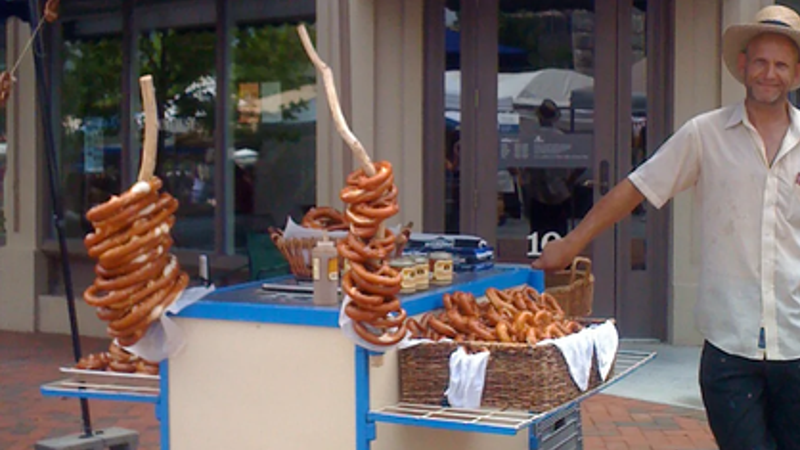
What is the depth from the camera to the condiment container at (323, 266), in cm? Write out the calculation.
Opposite edges: (324, 235), (326, 306)
Real size across the line of sight ≈ 20.3 cm
Apparent size = √((326 - 324)² + (306 - 235)²) = 71 px
Focal length ≈ 1290 px
Depth = focal length × real size / apparent size = 1290 × 20.3 / 71 = 368.8 cm
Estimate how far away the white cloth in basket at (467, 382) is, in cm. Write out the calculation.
Opposite edges: (470, 351), (460, 410)
Real size across the line of sight ≈ 16.2 cm
Apparent size = √((470 - 460)² + (410 - 351)²) = 60 px
Depth = focal length × real size / apparent size = 1290 × 16.2 / 60 = 348.3 cm
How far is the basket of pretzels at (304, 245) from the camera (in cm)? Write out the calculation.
Opposite edges: (281, 256), (345, 217)
Real size across the line of sight ≈ 23.8 cm
Apparent size = √((345 - 281)² + (256 - 217)²) = 75 px
Depth = focal length × real size / apparent size = 1290 × 23.8 / 75 = 409.4 cm
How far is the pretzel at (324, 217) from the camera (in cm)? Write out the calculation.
Opposite edges: (302, 217), (348, 224)
Real size across the line of sight ≈ 15.4 cm
Apparent size = √((348 - 302)² + (224 - 217)²) = 47 px
Depth = focal length × real size / apparent size = 1290 × 15.4 / 47 = 422.7 cm
